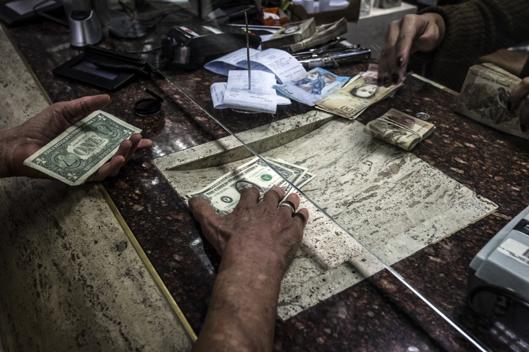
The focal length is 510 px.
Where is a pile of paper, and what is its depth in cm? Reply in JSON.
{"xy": [259, 78], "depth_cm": 76.7}
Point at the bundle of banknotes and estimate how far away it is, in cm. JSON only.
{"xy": [252, 179], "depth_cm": 72.4}
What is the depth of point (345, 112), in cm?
68.3
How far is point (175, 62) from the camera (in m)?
0.925
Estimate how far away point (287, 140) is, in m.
0.686
